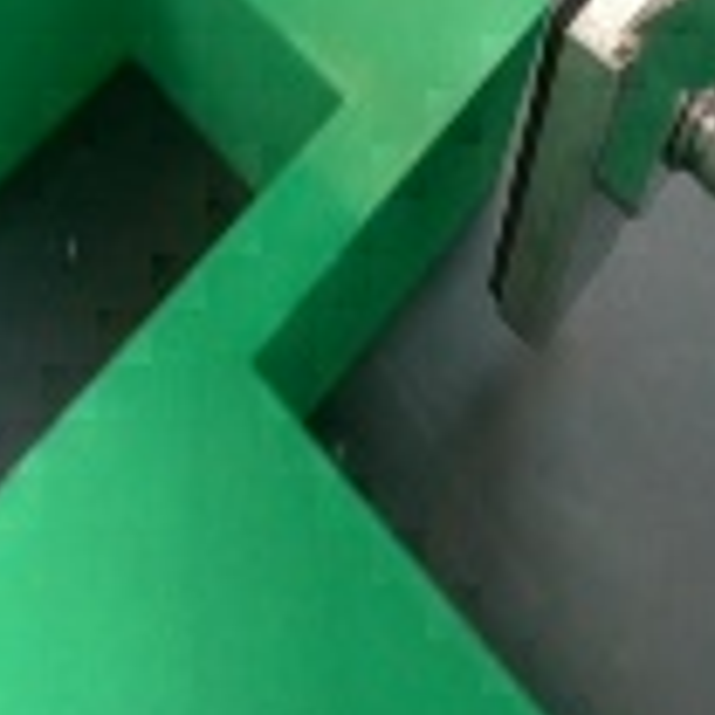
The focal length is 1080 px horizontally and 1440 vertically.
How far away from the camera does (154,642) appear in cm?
10.0

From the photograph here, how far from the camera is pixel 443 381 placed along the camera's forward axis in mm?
148

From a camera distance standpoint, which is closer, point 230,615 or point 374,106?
point 230,615

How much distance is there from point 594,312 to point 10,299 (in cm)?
8.2

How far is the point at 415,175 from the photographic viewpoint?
0.126 metres

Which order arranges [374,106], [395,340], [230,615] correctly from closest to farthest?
[230,615]
[374,106]
[395,340]

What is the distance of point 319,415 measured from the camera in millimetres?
144

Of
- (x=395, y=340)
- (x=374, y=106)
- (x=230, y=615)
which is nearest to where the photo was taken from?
(x=230, y=615)

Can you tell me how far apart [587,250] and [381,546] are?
41 mm

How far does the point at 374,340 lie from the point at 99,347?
0.038 m

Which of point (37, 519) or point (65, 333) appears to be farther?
point (65, 333)

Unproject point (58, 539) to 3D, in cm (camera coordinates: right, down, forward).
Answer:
(-2.9, 1.3, 10.3)

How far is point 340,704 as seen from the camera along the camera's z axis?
0.101m

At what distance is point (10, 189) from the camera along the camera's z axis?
15.2cm

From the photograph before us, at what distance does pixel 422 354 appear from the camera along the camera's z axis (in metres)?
0.149

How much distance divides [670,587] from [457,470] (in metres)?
0.028

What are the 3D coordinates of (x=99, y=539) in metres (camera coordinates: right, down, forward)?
(-0.025, 0.013, 0.103)

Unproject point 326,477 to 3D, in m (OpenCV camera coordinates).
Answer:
(-0.003, 0.009, 0.109)

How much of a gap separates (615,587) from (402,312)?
0.126 feet

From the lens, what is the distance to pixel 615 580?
5.55 inches

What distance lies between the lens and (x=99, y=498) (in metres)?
0.104

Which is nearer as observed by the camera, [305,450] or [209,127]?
[305,450]
